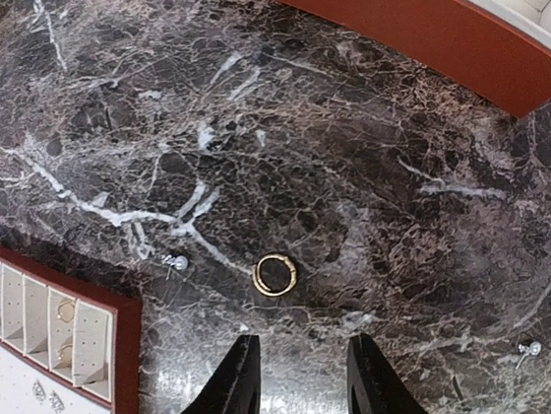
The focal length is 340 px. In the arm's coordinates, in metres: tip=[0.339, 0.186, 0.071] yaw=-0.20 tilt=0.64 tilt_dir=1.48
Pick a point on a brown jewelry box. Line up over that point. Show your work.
Brown jewelry box: pixel (27, 334)
Where the gripper would land: (314, 311)
Error right in the picture ≈ -0.173 m
Error up in the picture ≈ -0.033 m
Picture right, in the arm's axes = (cos(yaw), sin(yaw)) = (cos(-0.20), sin(-0.20)) = (0.980, -0.199)
Picture up, in the arm's axes = (-sin(yaw), cos(yaw)) = (0.199, 0.980)
Move = error right · picture right + error up · picture up = -0.173 · (0.980, -0.199) + (-0.033) · (0.199, 0.980) = (-0.176, 0.002) m
Target = tip + move = (0.339, 0.186) + (-0.176, 0.002) = (0.163, 0.188) m
Distance to move = √((-0.176)² + 0.002²) = 0.176 m
Lined up already (within 0.02 m)? 0.176 ≥ 0.02, so no
